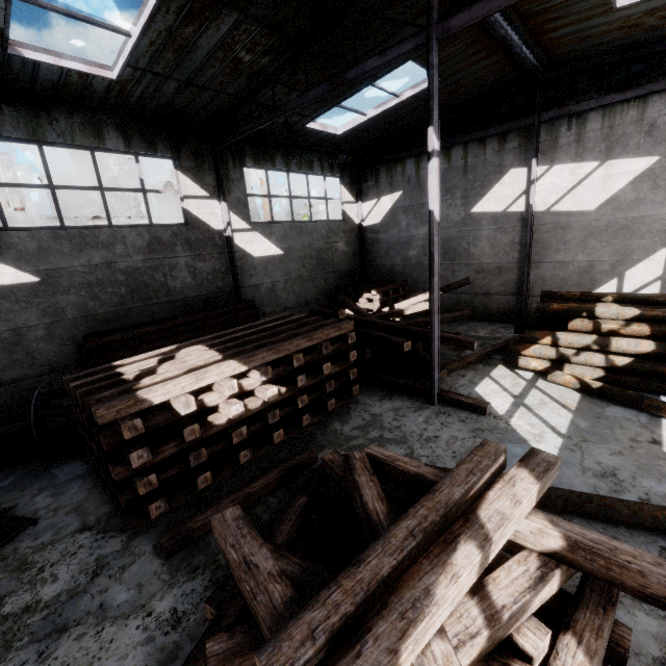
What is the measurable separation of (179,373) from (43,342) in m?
5.84

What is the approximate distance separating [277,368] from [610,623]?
5445 millimetres

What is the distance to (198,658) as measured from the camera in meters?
2.59

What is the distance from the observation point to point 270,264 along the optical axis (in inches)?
536

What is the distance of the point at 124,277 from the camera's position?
985cm

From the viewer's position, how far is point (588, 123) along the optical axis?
1066 cm

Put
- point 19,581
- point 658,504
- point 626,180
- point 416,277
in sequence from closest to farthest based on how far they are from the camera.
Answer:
point 19,581, point 658,504, point 626,180, point 416,277

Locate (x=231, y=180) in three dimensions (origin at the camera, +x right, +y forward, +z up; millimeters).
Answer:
(-3644, 11961, 5476)

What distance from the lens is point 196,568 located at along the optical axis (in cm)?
431

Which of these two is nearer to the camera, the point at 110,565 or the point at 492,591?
the point at 492,591

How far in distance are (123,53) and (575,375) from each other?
12848 millimetres

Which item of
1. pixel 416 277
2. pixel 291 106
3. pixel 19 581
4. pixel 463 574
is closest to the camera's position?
pixel 463 574

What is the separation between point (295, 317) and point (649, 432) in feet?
25.5

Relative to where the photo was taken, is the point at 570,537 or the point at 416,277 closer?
the point at 570,537

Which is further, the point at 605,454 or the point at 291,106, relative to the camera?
the point at 291,106

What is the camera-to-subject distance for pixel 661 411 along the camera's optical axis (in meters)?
6.54

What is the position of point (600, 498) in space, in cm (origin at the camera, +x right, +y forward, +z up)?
(356, 443, -221)

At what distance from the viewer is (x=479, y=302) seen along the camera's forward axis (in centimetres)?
1439

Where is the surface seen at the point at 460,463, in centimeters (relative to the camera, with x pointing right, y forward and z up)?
(117, 307, -120)

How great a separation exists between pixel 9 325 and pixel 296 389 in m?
7.36

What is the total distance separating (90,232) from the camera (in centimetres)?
912

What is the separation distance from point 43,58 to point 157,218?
162ft

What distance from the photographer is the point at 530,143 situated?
11797mm
